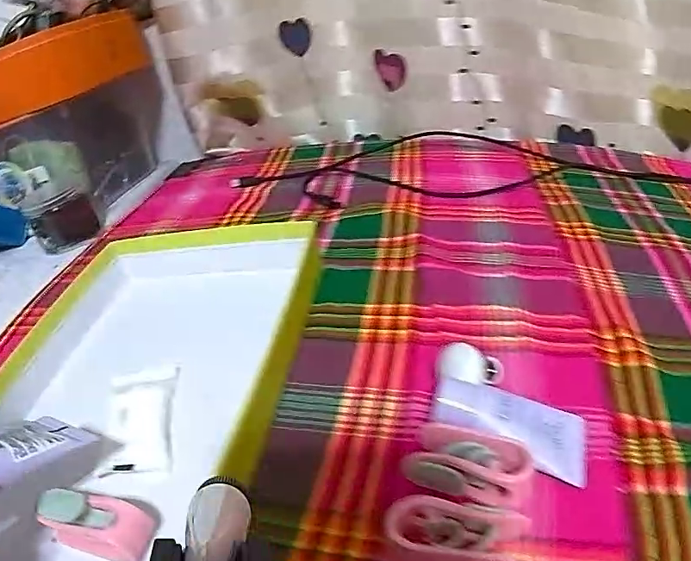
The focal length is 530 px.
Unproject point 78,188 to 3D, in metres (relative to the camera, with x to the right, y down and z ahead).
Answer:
(-0.261, -0.106, 0.486)

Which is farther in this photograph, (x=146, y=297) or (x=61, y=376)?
(x=146, y=297)

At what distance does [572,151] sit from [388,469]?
44.5cm

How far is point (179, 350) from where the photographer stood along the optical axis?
0.28 meters

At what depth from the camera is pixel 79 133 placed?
501 mm

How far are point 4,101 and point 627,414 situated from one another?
560mm

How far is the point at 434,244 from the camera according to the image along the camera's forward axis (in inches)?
13.98

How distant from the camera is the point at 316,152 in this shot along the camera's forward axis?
1.869 ft

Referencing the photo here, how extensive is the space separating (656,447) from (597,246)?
0.18m

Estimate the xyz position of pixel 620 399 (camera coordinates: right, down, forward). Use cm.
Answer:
(13.3, 4.5, 22.3)

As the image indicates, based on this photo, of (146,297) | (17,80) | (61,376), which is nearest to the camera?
(61,376)

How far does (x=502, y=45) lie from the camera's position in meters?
0.50

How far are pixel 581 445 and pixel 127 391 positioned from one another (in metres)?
0.21

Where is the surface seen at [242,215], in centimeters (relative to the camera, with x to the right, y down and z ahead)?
(-8.5, -5.7, 44.6)

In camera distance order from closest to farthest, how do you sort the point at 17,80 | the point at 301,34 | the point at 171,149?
the point at 17,80 → the point at 301,34 → the point at 171,149

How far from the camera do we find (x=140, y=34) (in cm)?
54.5

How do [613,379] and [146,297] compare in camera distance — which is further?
[146,297]

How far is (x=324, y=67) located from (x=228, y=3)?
0.419 feet

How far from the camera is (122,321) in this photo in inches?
12.58

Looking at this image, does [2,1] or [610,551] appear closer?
[610,551]

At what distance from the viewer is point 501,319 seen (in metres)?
0.28

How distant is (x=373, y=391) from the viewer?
0.797 ft

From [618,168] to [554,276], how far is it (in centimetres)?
24.4
